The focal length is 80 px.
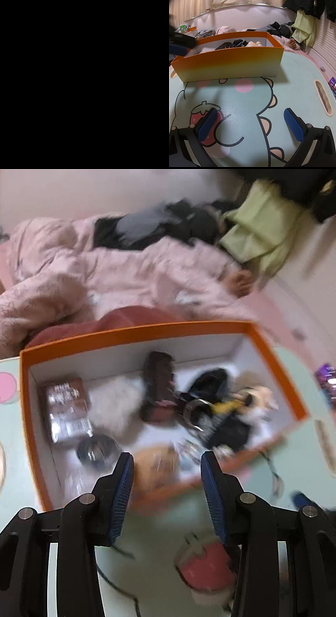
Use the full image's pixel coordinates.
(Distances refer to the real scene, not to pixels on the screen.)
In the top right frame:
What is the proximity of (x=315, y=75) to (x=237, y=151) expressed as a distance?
259mm

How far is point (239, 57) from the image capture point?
13.0 centimetres

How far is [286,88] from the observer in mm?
146

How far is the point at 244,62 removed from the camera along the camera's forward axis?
5.53 inches

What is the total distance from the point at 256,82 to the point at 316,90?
14.7 centimetres

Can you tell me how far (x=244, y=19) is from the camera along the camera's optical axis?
0.976 metres

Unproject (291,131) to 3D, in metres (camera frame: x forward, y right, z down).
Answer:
(0.089, 0.057, 0.069)

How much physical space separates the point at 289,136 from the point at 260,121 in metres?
0.051

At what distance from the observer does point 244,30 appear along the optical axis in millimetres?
865

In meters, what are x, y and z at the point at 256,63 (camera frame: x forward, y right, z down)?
(0.144, 0.007, -0.038)

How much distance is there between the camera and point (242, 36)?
8.09 inches

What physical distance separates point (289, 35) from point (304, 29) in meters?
0.291

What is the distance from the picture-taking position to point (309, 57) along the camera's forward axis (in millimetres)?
701

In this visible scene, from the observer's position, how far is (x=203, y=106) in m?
0.115

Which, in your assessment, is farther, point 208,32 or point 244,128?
point 208,32

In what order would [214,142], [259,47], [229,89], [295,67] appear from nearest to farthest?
[214,142]
[259,47]
[229,89]
[295,67]

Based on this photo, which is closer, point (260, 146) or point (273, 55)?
point (260, 146)
